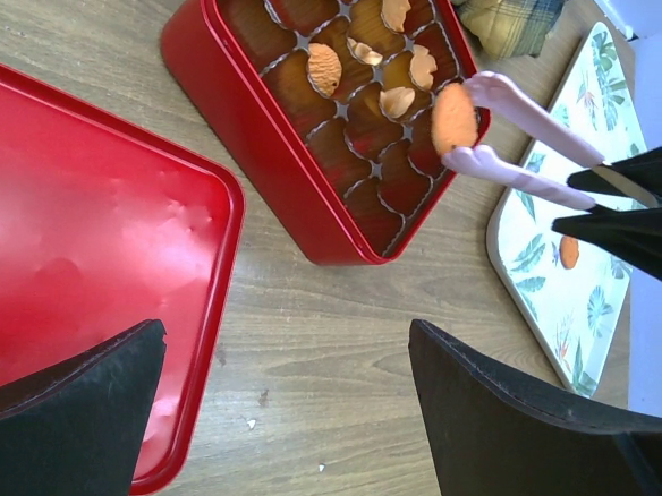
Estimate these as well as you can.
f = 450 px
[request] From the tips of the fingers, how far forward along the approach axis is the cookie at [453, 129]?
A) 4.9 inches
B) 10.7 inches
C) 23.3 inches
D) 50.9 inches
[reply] A
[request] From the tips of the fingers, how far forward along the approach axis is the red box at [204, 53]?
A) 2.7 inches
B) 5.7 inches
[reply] B
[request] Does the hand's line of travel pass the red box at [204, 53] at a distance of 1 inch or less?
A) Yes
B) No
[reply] B
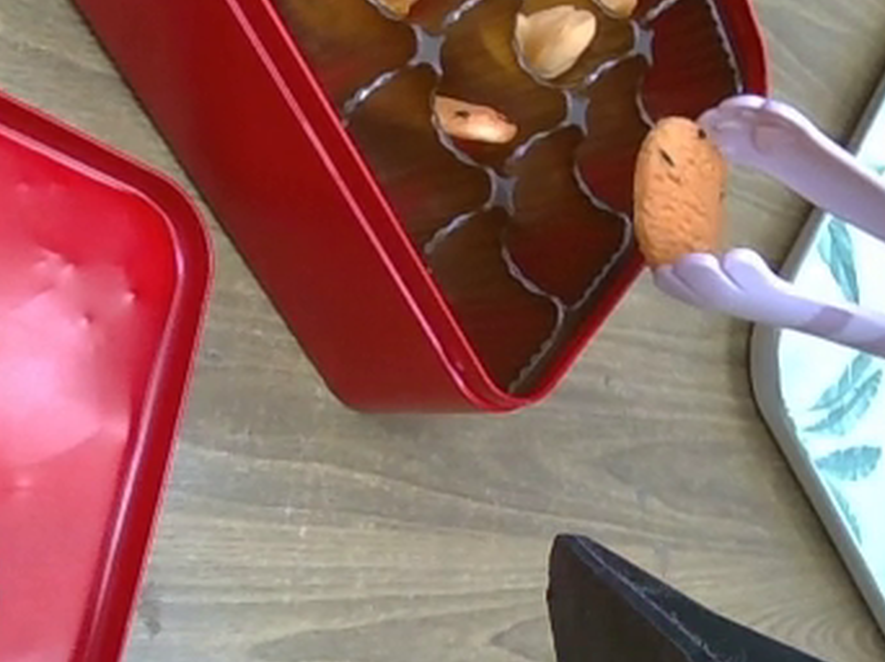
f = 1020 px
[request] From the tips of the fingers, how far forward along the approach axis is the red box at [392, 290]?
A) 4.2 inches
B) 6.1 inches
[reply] A
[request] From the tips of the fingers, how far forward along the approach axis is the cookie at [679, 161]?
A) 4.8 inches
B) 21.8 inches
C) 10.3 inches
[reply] A
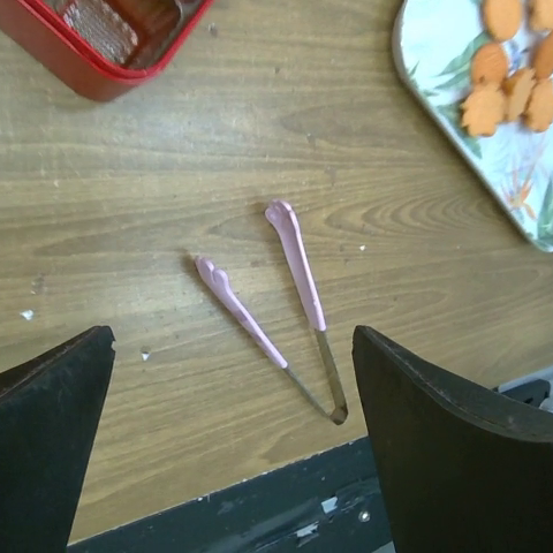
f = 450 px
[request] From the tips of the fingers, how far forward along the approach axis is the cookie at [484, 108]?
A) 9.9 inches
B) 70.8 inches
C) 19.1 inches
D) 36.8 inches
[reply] A
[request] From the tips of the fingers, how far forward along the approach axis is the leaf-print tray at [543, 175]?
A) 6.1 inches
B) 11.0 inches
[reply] B
